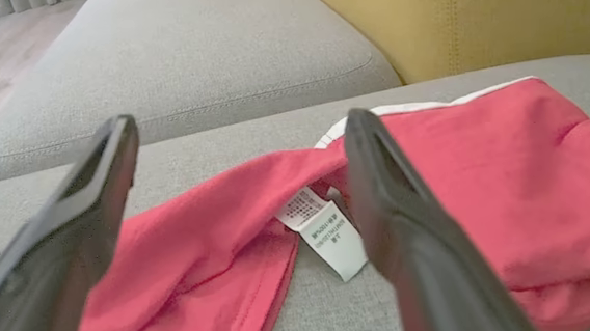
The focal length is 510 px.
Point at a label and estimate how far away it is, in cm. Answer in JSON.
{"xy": [310, 215], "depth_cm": 27.0}
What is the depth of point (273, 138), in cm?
41.4
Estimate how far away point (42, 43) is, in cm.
259.1
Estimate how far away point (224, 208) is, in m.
0.273
